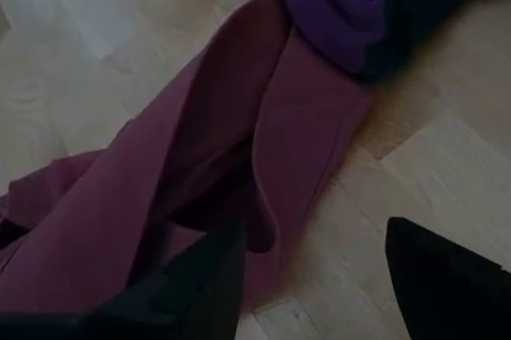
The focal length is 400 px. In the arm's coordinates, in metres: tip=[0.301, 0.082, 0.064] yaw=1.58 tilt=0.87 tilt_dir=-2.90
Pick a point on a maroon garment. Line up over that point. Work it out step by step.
Maroon garment: at (229, 151)
Spot straight below the gripper: (345, 281)
Offset right in the image ≈ -0.042 m
Offset up in the image ≈ 0.049 m
Image right, in the arm's axes = (cos(yaw), sin(yaw)) = (cos(1.58), sin(1.58)) = (-0.009, 1.000)
Image up, in the arm's axes = (-sin(yaw), cos(yaw)) = (-1.000, -0.009)
Move = offset right * image right + offset up * image up = -0.042 * (-0.009, 1.000) + 0.049 * (-1.000, -0.009) = (-0.049, -0.042) m
Goal = tip + move = (0.301, 0.082) + (-0.049, -0.042) = (0.252, 0.040) m
Length of the move = sqrt((-0.049)^2 + (-0.042)^2) = 0.065 m
Lined up before moving (within 0.02 m)? 0.065 >= 0.02, so no
